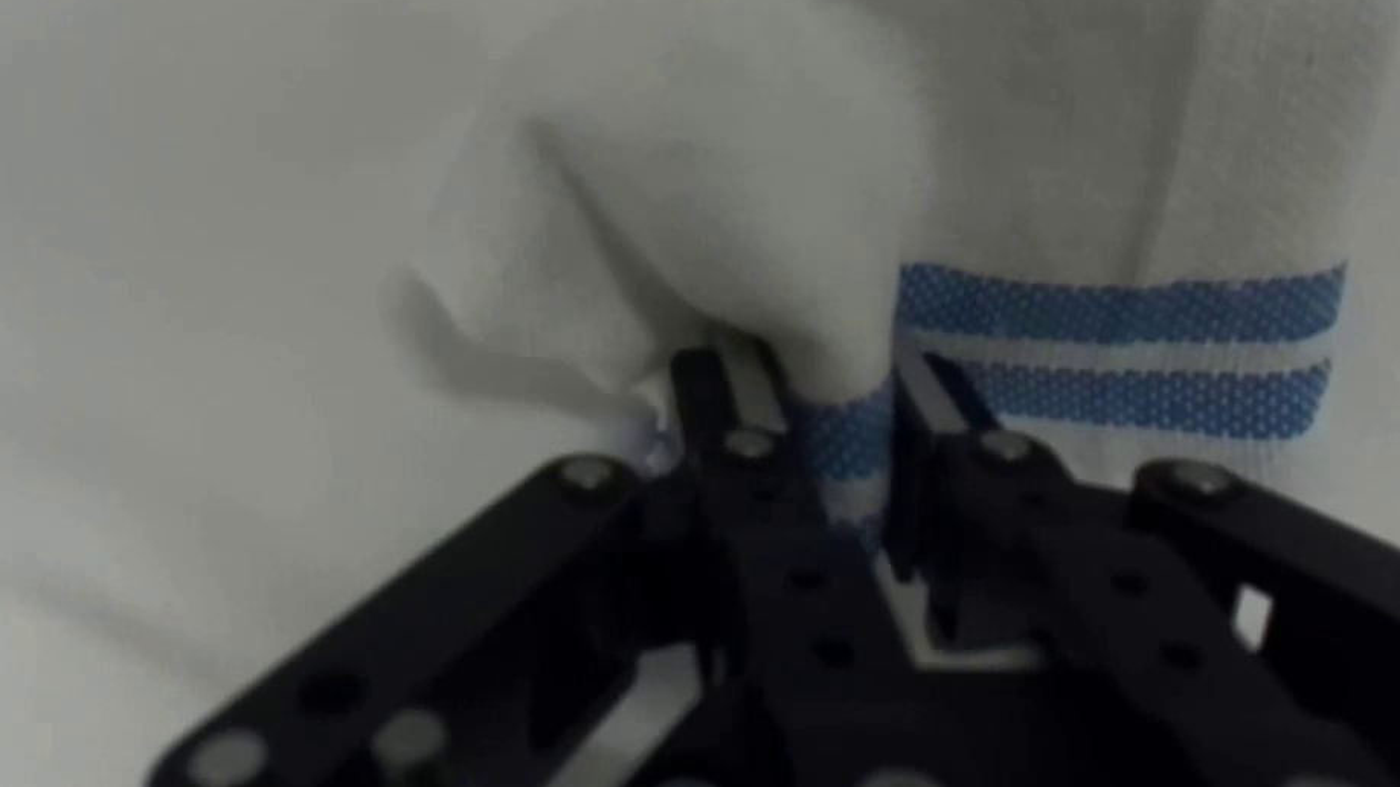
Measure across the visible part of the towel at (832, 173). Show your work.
Actual size ≈ 12.7 cm
Edges: (435, 198), (1364, 141)
Size in pixels = √((1364 − 435)² + (198 − 141)²) = 931 px
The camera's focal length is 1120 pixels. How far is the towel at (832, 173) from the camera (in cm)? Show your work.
Distance = focal length × actual size / size in pixels = 1120 × 12.7 / 931 = 15.3 cm
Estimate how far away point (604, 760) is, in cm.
18.7
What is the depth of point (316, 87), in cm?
16.2
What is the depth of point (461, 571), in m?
0.104
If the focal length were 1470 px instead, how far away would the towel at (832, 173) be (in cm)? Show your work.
Distance = focal length × actual size / size in pixels = 1470 × 12.7 / 931 = 20.1 cm
